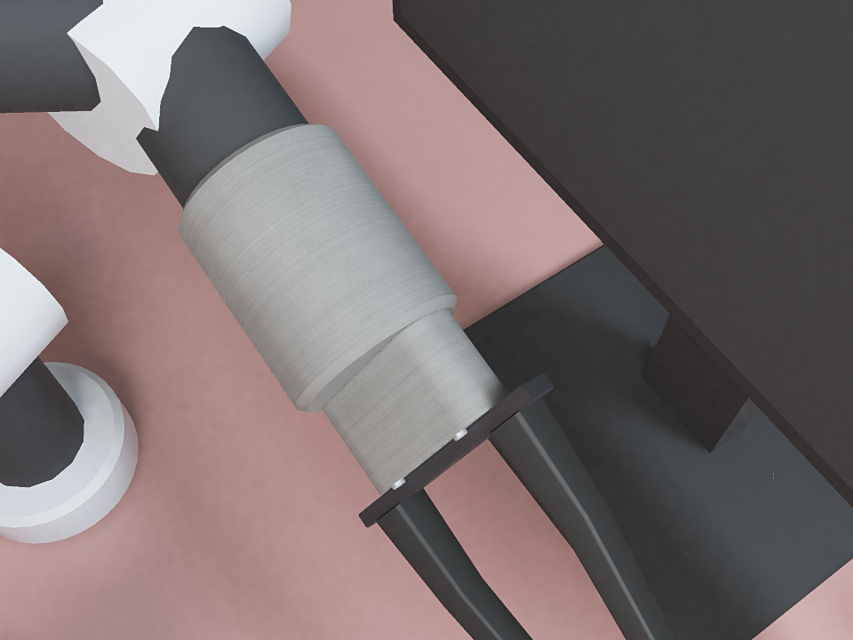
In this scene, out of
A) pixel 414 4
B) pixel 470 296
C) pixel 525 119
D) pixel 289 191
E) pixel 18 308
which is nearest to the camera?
pixel 289 191

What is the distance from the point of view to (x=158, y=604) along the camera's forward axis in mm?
474

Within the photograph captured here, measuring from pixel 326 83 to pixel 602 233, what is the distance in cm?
27.4

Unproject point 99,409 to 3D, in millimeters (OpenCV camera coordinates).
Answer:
(-170, 47, 490)

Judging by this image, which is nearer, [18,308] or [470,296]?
[18,308]

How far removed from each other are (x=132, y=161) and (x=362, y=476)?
0.748 feet

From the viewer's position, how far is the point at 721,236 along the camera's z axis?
0.377 meters

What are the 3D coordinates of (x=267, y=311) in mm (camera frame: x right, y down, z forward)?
(-50, -3, 296)

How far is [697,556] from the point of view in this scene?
1.558 feet

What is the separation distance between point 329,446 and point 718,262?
0.235 meters

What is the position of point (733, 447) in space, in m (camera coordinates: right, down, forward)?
(0.165, 0.068, 0.504)

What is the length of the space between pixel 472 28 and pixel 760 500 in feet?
0.930

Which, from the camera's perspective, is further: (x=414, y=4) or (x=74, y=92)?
(x=414, y=4)

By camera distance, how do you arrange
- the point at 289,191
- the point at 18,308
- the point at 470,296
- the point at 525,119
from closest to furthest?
1. the point at 289,191
2. the point at 18,308
3. the point at 525,119
4. the point at 470,296

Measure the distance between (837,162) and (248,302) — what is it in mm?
195

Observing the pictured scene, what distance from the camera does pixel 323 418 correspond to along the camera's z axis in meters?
0.525

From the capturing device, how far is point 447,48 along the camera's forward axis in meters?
0.501

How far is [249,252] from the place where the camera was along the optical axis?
296mm

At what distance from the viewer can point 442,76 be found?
652 mm

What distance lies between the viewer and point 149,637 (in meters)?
0.467

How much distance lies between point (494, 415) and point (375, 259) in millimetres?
61

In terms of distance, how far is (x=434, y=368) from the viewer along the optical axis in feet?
0.953

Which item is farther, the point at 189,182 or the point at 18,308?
the point at 18,308
